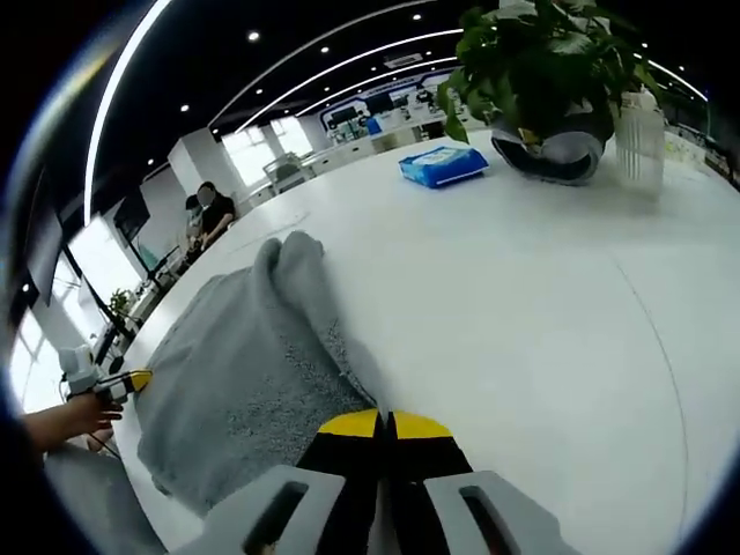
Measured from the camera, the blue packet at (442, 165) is 12.6 inches away.
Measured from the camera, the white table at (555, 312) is 4.8 inches away.
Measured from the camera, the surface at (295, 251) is 10.7 inches away.
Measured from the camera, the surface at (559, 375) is 3.8 inches away.
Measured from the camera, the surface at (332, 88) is 181.2 inches away.
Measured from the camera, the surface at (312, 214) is 19.2 inches away.
